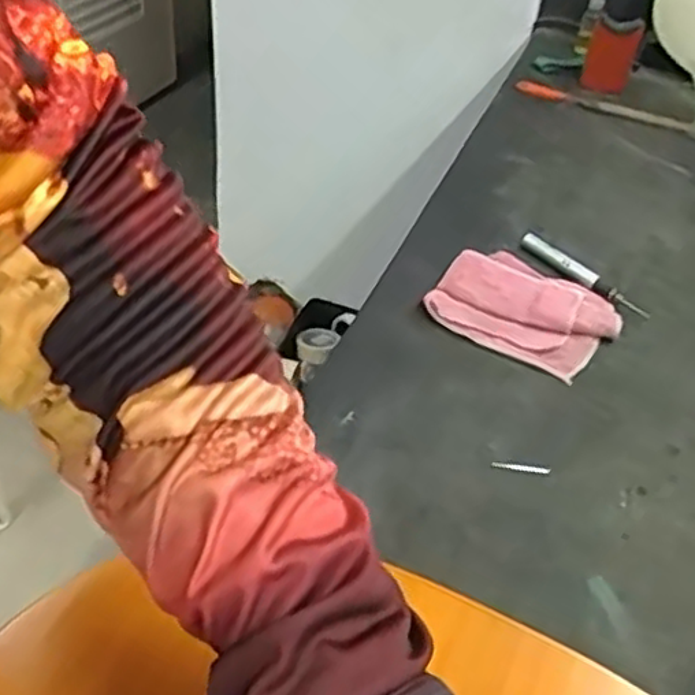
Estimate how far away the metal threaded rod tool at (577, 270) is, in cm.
81.6
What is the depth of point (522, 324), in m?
0.755
